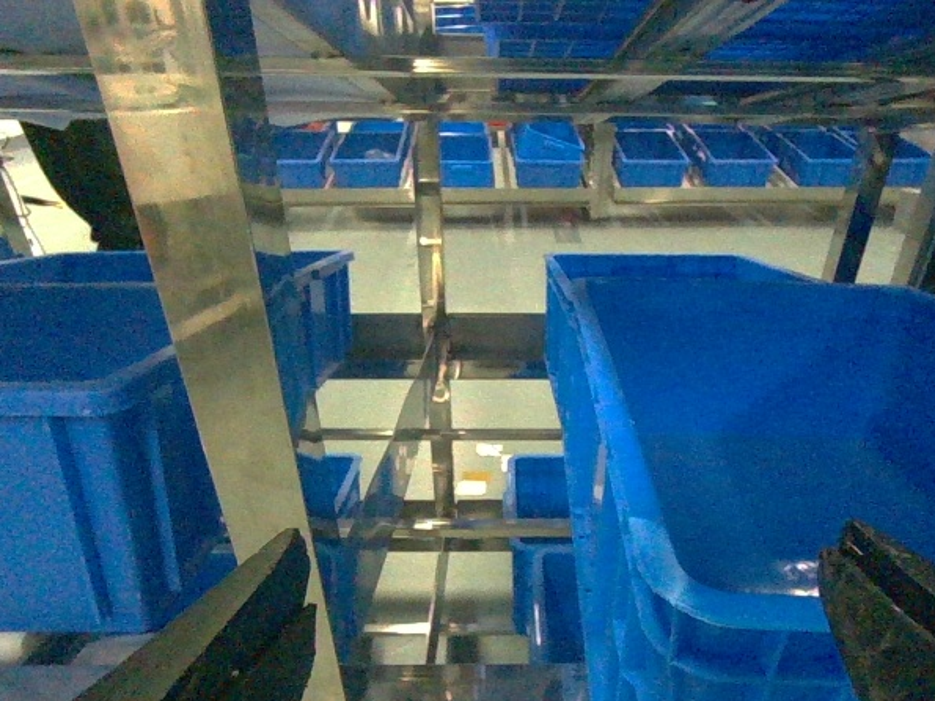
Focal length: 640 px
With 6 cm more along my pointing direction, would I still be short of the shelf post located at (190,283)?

yes

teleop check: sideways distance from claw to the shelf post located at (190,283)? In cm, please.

12.1 cm left

